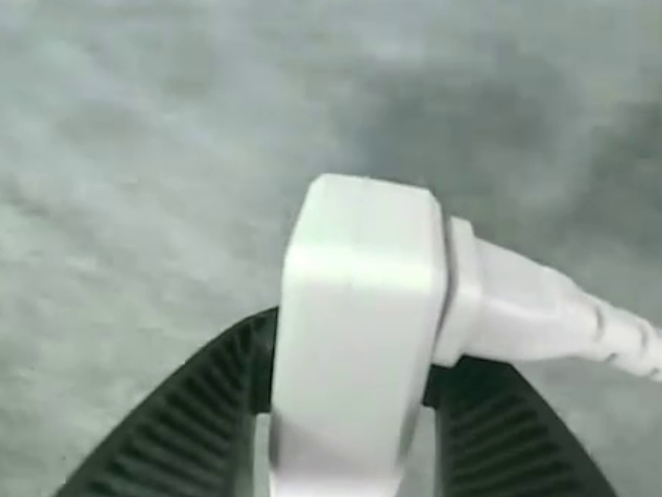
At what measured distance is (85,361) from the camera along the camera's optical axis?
6.52 inches

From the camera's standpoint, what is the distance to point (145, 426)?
0.094 meters

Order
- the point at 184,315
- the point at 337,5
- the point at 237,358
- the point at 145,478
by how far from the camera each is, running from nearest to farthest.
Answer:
the point at 145,478
the point at 237,358
the point at 337,5
the point at 184,315

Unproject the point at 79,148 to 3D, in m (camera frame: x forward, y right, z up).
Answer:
(0.146, -0.053, 0.021)

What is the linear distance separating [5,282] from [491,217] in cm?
11.0

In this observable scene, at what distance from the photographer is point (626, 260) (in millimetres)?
141

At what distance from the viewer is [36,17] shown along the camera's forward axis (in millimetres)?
138

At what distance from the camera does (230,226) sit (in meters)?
0.149

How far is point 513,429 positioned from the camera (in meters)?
0.095

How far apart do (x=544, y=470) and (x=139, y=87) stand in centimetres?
10.5

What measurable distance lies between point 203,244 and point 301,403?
2.34 inches

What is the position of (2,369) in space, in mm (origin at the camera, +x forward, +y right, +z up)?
(168, -78, -29)

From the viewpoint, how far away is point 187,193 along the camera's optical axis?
0.147 meters

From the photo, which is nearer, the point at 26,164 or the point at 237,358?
the point at 237,358

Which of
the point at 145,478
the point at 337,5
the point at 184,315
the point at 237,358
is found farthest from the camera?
the point at 184,315

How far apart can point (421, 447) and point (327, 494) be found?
0.226ft

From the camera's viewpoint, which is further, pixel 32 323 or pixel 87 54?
pixel 32 323

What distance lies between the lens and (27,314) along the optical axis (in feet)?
0.531

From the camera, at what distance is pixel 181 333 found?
0.524ft

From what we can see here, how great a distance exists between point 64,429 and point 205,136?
8.4cm

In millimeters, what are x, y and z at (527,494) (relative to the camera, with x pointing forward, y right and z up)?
(85, 25, -31)
